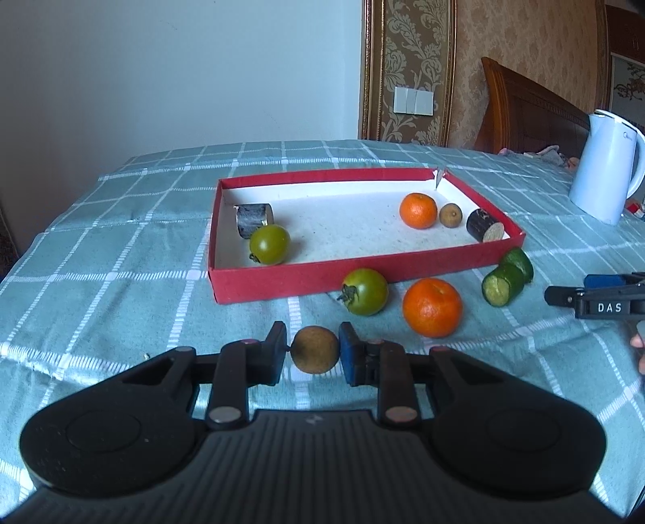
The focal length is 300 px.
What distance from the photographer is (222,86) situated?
735mm

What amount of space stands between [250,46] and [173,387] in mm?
899

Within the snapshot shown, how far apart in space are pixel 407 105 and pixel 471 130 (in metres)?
0.451

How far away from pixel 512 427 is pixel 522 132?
1.534 m

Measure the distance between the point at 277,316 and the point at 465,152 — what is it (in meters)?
0.721

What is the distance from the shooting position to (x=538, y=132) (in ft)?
3.757

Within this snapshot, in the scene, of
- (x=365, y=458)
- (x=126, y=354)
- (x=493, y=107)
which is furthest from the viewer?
(x=493, y=107)

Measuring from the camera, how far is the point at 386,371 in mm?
82

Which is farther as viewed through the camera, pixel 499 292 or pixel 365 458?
pixel 499 292

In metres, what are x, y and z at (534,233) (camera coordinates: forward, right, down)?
(0.338, 0.311, -0.029)

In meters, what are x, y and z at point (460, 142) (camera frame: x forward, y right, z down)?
(1.128, 0.639, -0.485)

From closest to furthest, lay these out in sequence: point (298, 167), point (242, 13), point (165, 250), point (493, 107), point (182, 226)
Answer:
point (165, 250) < point (182, 226) < point (298, 167) < point (242, 13) < point (493, 107)

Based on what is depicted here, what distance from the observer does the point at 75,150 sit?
644mm

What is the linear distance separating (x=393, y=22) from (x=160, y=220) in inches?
35.33

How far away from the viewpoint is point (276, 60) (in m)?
0.745

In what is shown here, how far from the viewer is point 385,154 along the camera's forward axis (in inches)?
23.78

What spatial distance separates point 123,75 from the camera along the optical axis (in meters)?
0.603

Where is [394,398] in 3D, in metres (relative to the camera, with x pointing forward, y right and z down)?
(0.068, 0.020, 0.036)

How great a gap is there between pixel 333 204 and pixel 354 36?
720 mm

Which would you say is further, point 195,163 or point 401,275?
point 195,163

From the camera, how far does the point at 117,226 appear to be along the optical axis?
32.7cm

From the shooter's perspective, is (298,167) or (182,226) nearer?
(182,226)

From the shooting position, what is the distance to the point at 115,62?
571mm
